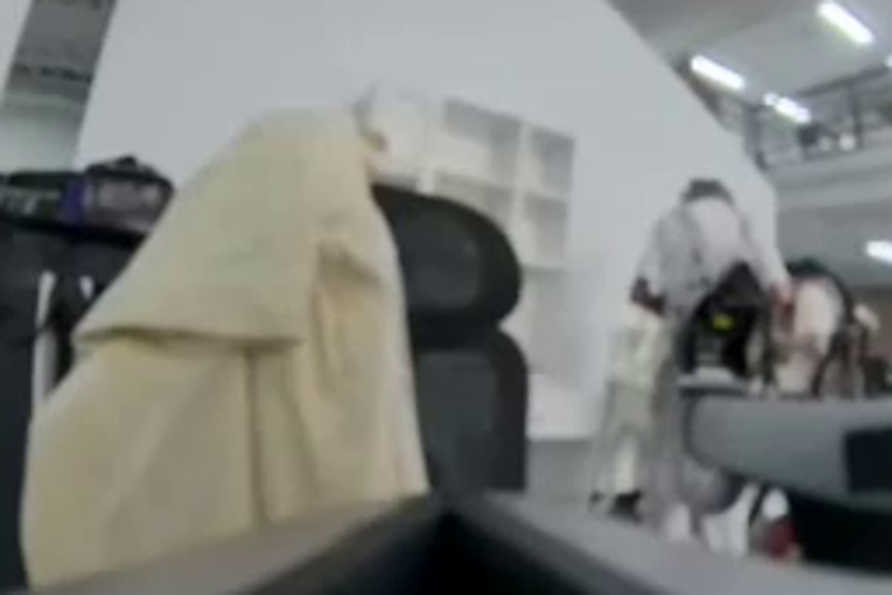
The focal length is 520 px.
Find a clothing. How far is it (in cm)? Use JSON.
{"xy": [236, 351], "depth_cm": 30.8}
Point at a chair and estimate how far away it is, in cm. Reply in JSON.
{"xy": [470, 337], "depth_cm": 60.8}
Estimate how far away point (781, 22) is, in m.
5.06
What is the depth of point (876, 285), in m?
5.57
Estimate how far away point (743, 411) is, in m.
0.14
